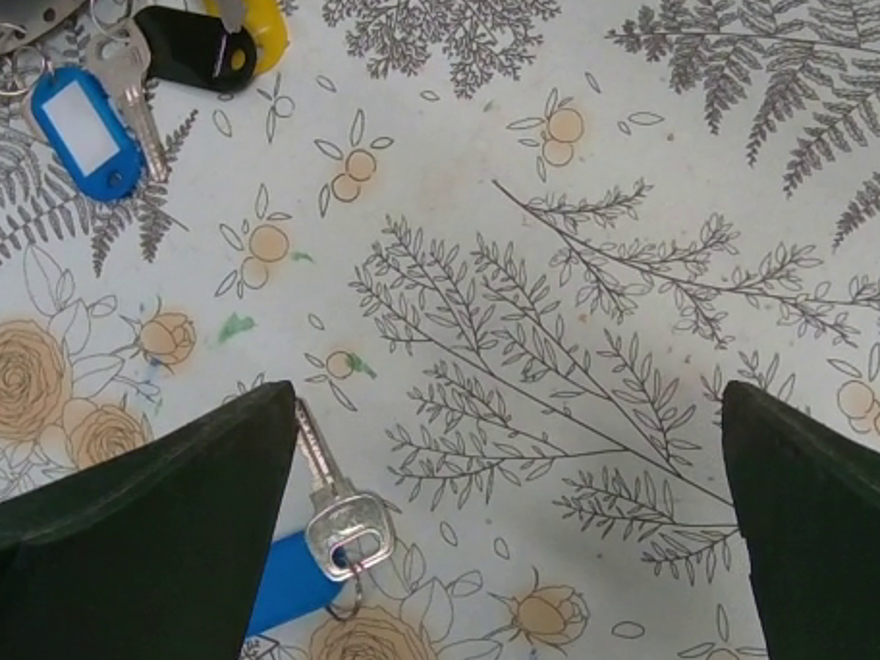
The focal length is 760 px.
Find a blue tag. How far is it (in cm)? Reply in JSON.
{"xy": [72, 112], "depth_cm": 23.9}
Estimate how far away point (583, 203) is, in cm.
20.8
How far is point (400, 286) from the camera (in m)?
0.218
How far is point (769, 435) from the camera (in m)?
0.121
